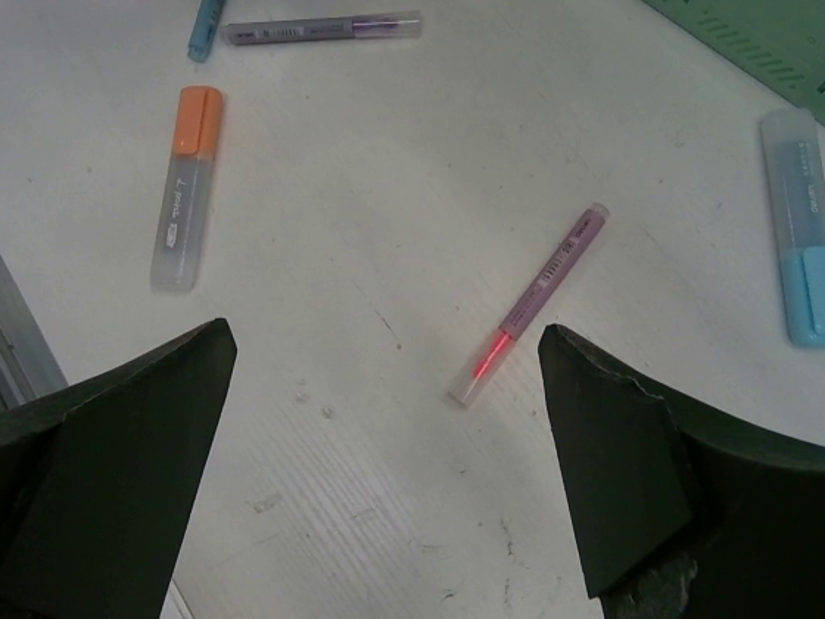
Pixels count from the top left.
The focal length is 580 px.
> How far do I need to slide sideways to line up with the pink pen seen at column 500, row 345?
2 inches right
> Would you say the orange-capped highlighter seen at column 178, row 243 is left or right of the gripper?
left
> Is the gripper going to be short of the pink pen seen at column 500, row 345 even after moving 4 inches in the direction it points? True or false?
false
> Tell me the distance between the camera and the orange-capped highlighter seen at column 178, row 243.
12 inches
